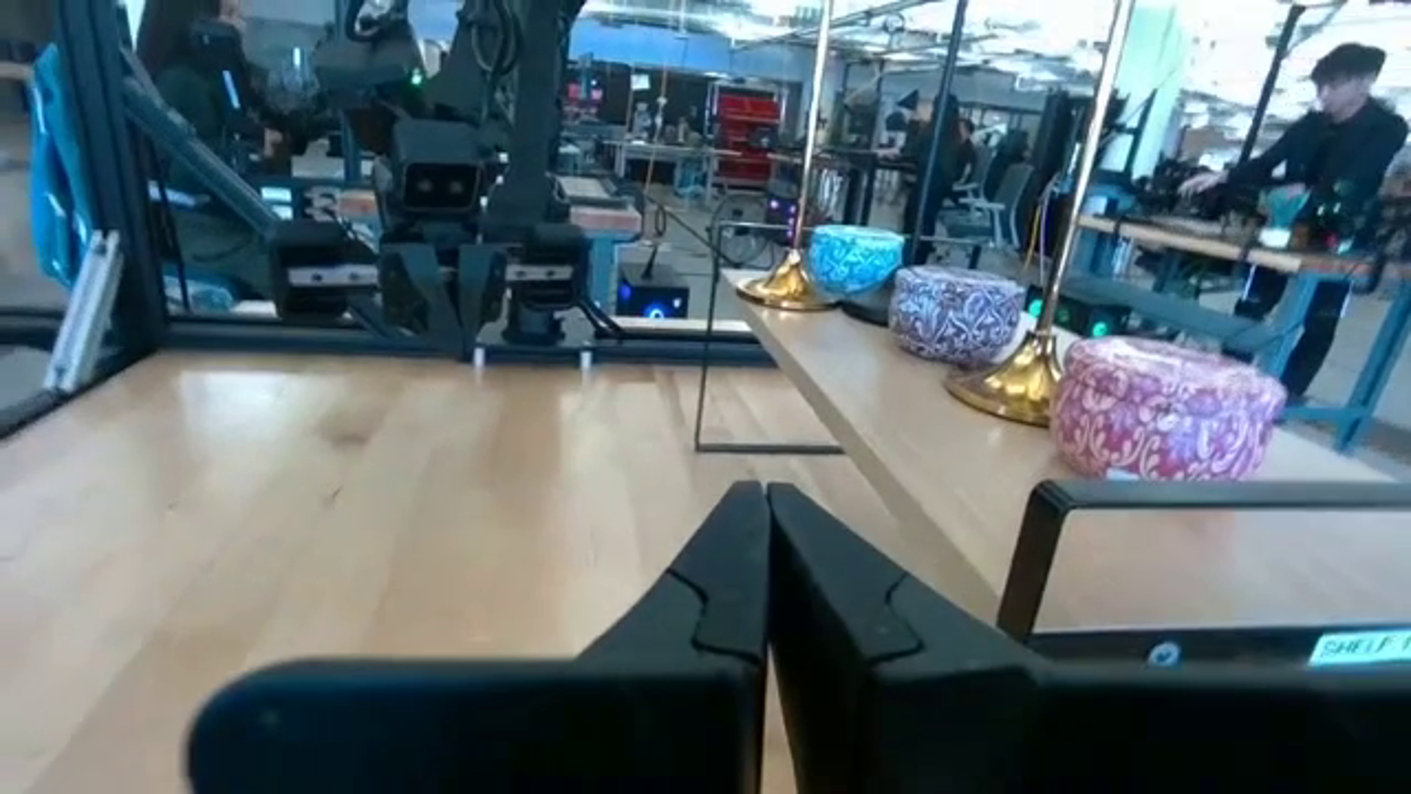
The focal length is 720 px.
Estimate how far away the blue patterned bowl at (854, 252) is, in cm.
47.0
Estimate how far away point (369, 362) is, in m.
0.693
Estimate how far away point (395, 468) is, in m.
0.500
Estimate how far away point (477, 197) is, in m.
0.455
